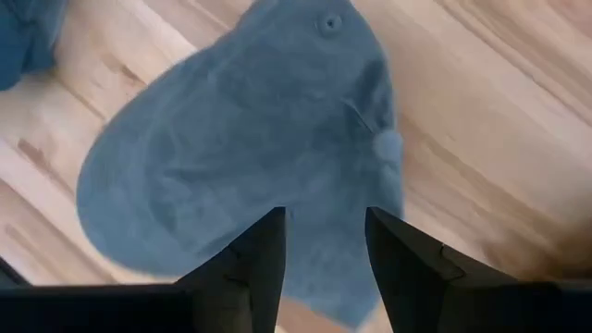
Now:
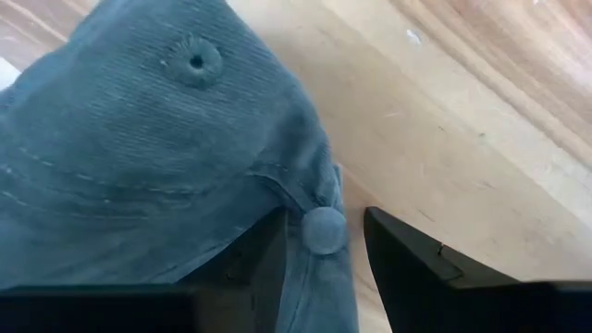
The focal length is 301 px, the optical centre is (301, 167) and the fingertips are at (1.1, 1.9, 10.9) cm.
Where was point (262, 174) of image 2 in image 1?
[349, 103]
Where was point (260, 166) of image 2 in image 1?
[349, 97]
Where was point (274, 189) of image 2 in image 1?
[354, 117]
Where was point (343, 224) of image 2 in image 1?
[402, 145]
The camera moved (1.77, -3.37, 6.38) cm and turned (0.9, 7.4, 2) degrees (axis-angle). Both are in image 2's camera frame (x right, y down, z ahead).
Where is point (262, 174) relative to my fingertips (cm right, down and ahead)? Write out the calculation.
Same point in image 1: (349, 103)
Lens distortion: small
Corrected for the turn = (349, 103) rotated by (-0.9, -7.4, -2) degrees = (308, 108)
Disparity in y = 108 − 174 = -66 px
Pixels from centre = 108 − 167 = -59 px
Depth = (focal length × move down − pixels from centre × move ahead) ÷ disparity = (301 × (-3.37) − (-59) × 6.38) ÷ (-66) = (-1014.37 − (-376.42)) ÷ (-66) = -637.95 ÷ (-66) = 9.7 cm
Right of the camera = (x − centre x) × depth ÷ focal length = (262 − 301) × 9.7 ÷ 301 = -1.3 cm
Down from the camera = (y − centre y) × depth ÷ focal length = (174 − 167) × 9.7 ÷ 301 = 0.2 cm
Offset = (right, down, depth) − fingertips = (-1.3, 0.2, 9.7) − (1.1, 1.9, 10.9) = (-2.4, -1.7, -1.2) cm
Would closing now pinch that exact spot? no
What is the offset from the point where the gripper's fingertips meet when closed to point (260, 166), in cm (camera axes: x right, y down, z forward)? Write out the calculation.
Same point in image 1: (349, 97)
Lens distortion: small
Corrected for the turn = (349, 97) rotated by (-0.9, -7.4, -2) degrees = (307, 102)
Disparity in y = 102 − 166 = -64 px
Pixels from centre = 102 − 167 = -65 px
Depth = (focal length × move down − pixels from centre × move ahead) ÷ disparity = (301 × (-3.37) − (-65) × 6.38) ÷ (-64) = (-1014.37 − (-414.7)) ÷ (-64) = -599.67 ÷ (-64) = 9.4 cm
Right of the camera = (x − centre x) × depth ÷ focal length = (260 − 301) × 9.4 ÷ 301 = -1.3 cm
Down from the camera = (y − centre y) × depth ÷ focal length = (166 − 167) × 9.4 ÷ 301 = 0.0 cm
Offset = (right, down, depth) − fingertips = (-1.3, 0.0, 9.4) − (1.1, 1.9, 10.9) = (-2.4, -1.9, -1.5) cm
Would closing now pinch that exact spot? no
